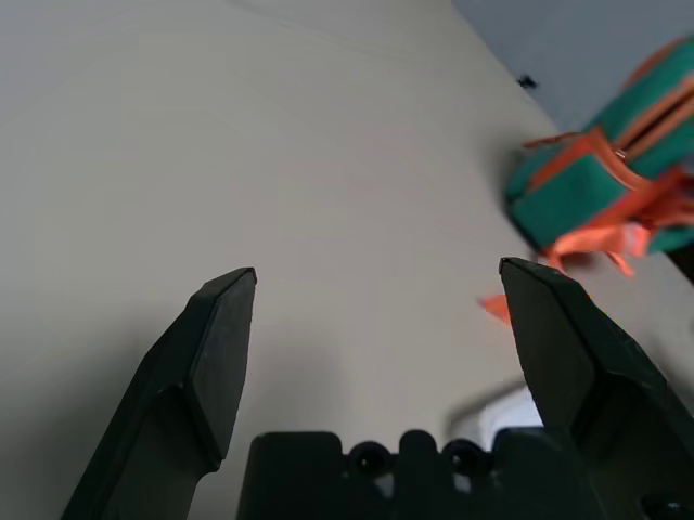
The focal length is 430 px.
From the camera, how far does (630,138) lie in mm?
348

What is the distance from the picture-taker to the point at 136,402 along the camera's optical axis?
71 millimetres

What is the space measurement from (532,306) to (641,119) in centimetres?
32.7

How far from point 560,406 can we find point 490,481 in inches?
1.53

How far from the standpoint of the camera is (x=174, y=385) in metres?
0.073

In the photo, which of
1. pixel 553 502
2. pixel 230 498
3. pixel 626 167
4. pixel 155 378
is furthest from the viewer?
pixel 626 167

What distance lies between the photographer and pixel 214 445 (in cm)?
8.5

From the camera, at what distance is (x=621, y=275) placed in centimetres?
53.5

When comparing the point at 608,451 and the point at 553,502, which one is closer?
the point at 553,502

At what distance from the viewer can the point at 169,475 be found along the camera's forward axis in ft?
0.248

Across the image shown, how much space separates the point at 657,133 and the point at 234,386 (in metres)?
0.379

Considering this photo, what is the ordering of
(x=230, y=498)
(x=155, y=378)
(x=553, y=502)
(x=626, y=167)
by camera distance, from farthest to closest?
(x=626, y=167) > (x=230, y=498) > (x=155, y=378) > (x=553, y=502)

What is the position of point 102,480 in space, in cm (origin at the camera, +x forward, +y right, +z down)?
(6.0, -3.5, 3.1)

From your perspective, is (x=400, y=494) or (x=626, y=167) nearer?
(x=400, y=494)

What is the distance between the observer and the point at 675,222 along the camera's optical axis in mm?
371

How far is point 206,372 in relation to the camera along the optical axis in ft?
0.273

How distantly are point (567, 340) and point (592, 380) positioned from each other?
0.012 meters

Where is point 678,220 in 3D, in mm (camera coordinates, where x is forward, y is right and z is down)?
(366, 282, -37)

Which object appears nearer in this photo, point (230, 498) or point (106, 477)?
point (106, 477)

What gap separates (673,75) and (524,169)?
14.3 cm

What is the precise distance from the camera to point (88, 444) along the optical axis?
5.49 inches

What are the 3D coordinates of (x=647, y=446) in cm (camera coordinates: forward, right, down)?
(6.7, 4.7, 2.9)

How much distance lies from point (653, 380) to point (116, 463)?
0.279 feet
